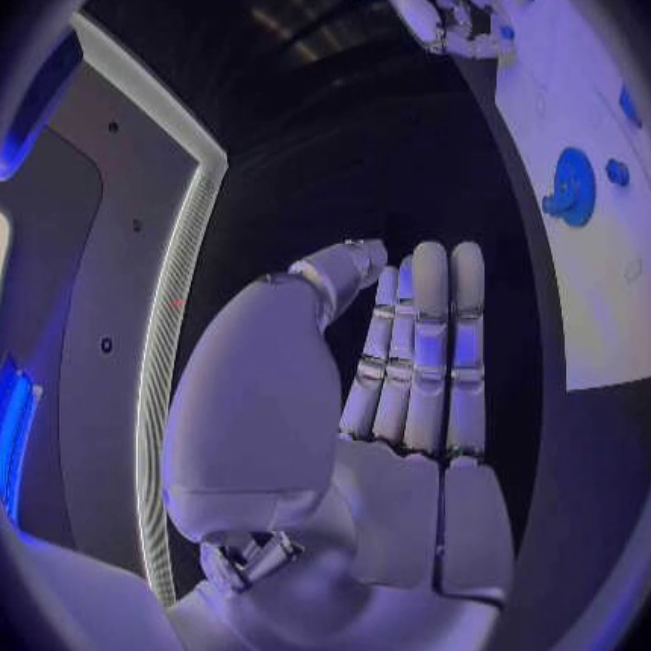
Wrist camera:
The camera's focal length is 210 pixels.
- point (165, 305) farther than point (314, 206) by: 0.44 metres.
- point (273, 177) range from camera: 1.08 metres.
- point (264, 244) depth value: 1.01 metres.
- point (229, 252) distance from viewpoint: 1.22 metres.
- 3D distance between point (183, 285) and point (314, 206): 1.17 metres.
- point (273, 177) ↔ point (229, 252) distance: 0.47 metres.
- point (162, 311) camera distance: 1.27 metres.
